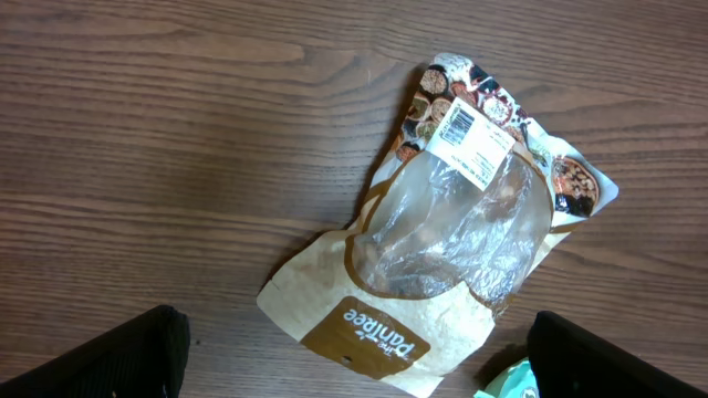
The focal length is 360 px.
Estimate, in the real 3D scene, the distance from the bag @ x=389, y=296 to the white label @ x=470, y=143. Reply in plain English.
I'd say 4.2 inches.
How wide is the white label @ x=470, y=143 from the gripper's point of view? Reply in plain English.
1.7 inches
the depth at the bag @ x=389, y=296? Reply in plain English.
It's 8.7 inches away.
